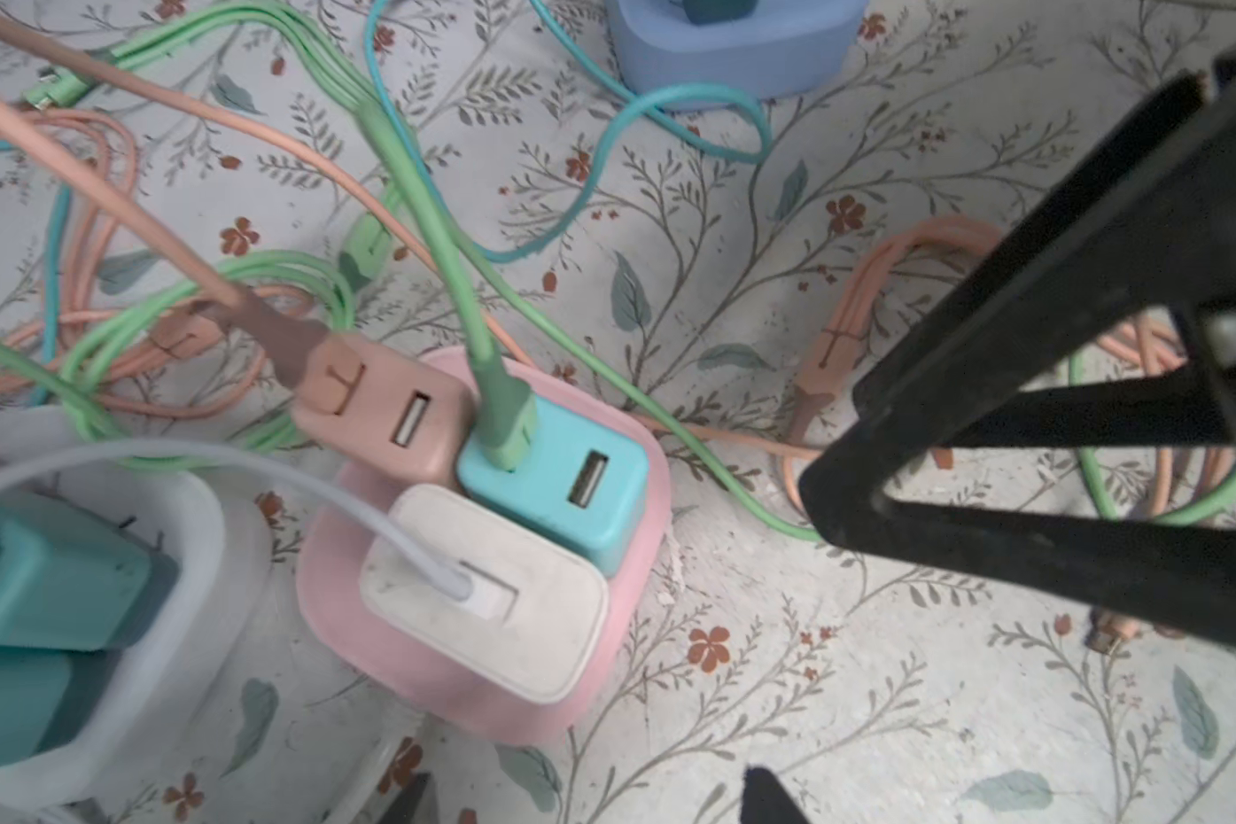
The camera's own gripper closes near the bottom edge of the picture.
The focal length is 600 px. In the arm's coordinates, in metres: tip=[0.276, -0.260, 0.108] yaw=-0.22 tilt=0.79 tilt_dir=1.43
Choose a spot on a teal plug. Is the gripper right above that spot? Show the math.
Teal plug: at (571, 492)
Going straight down, the gripper lands at: (604, 742)
Error right in the picture ≈ -0.004 m
Error up in the picture ≈ 0.053 m
Picture right, in the arm's axes = (cos(yaw), sin(yaw)) = (cos(-0.22), sin(-0.22)) = (0.976, -0.218)
Picture up, in the arm's axes = (-sin(yaw), cos(yaw)) = (0.218, 0.976)
Move = error right × picture right + error up × picture up = -0.004 × (0.976, -0.218) + 0.053 × (0.218, 0.976) = (0.008, 0.053) m
New position = tip + move = (0.276, -0.260) + (0.008, 0.053) = (0.284, -0.207) m
Length of the move = √(0.008² + 0.053²) = 0.054 m
Lined up (within 0.02 m)? 0.054 ≥ 0.02, so no
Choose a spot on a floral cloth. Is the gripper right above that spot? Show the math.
Floral cloth: at (1150, 820)
Going straight down, the gripper lands at: (604, 742)
Error right in the picture ≈ 0.159 m
Error up in the picture ≈ -0.020 m
Picture right, in the arm's axes = (cos(yaw), sin(yaw)) = (cos(-0.22), sin(-0.22)) = (0.976, -0.218)
Picture up, in the arm's axes = (-sin(yaw), cos(yaw)) = (0.218, 0.976)
Move = error right × picture right + error up × picture up = 0.159 × (0.976, -0.218) + (-0.020) × (0.218, 0.976) = (0.151, -0.054) m
New position = tip + move = (0.276, -0.260) + (0.151, -0.054) = (0.427, -0.314) m
Length of the move = √(0.151² + (-0.054)²) = 0.160 m
Lined up (within 0.02 m)? 0.160 ≥ 0.02, so no
